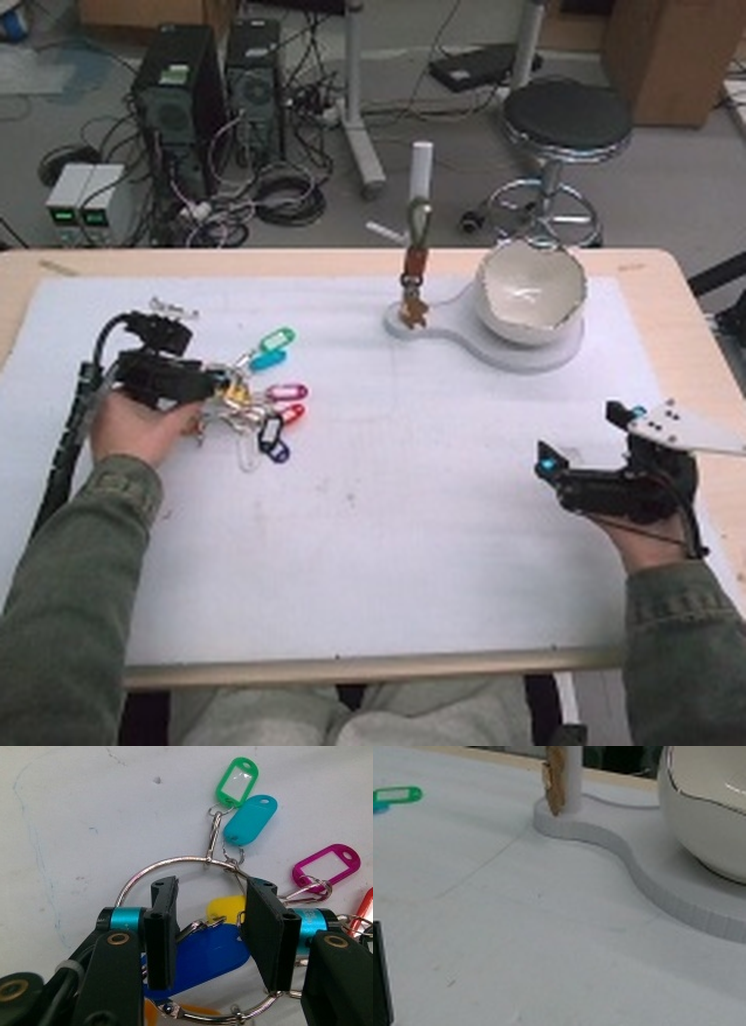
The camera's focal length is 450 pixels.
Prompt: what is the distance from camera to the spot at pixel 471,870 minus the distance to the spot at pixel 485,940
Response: The spot at pixel 471,870 is farther by 0.063m.

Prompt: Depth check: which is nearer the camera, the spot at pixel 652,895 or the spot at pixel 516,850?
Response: The spot at pixel 652,895 is closer.

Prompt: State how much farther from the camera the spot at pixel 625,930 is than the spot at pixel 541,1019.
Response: That's about 0.053m.

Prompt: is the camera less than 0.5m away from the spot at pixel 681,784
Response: yes

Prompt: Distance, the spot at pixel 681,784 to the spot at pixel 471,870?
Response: Around 0.151m, point to point.

